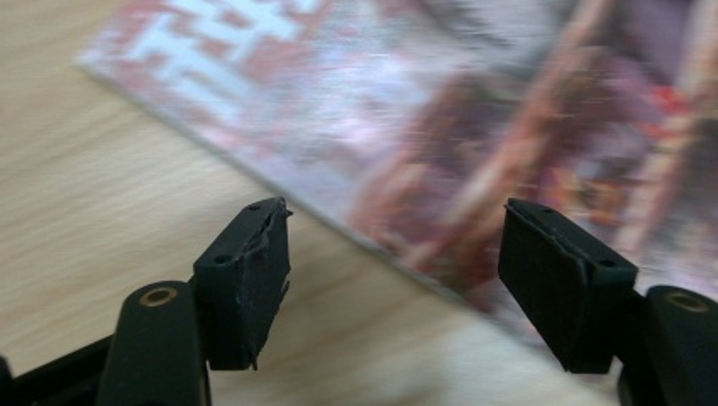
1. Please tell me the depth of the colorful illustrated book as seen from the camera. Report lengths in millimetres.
From the lens, the colorful illustrated book is about 123 mm away.
